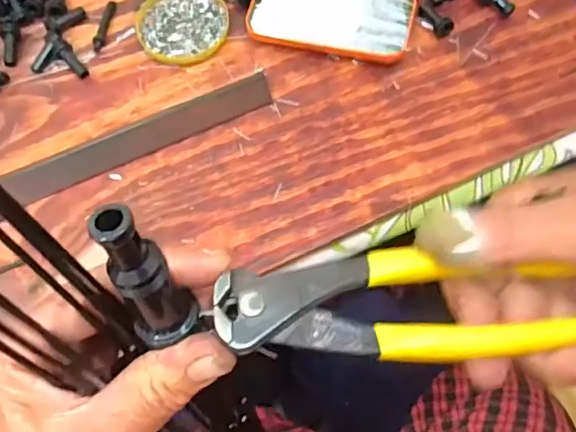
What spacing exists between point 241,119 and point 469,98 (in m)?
0.20

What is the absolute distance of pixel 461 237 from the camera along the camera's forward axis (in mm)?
220

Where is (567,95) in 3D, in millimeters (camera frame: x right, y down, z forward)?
(242, -105, 492)

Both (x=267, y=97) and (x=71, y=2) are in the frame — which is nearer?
(x=267, y=97)

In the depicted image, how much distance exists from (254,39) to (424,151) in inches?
7.24

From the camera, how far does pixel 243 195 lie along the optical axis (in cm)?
46.6

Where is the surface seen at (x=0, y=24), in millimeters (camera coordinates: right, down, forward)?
(-267, -179, 529)

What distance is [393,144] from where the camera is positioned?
0.48 metres

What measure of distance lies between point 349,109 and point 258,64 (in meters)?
0.09

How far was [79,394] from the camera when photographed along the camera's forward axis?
0.21 meters

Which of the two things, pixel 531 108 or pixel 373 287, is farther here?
pixel 531 108

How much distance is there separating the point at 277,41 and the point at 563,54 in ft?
0.84

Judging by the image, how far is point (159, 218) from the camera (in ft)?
1.51

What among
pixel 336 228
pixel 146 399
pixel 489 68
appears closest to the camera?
pixel 146 399

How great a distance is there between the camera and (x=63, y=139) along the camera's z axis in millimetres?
490

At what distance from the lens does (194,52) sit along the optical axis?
51.7 cm

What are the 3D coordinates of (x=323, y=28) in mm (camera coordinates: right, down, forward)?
(32, -169, 510)

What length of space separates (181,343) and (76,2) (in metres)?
0.45

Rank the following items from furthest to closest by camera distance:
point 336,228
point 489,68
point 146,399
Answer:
point 489,68, point 336,228, point 146,399

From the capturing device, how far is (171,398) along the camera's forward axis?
0.690 ft

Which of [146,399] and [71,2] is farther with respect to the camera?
[71,2]

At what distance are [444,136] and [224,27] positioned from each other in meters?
0.22

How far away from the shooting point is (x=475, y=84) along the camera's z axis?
1.630 ft
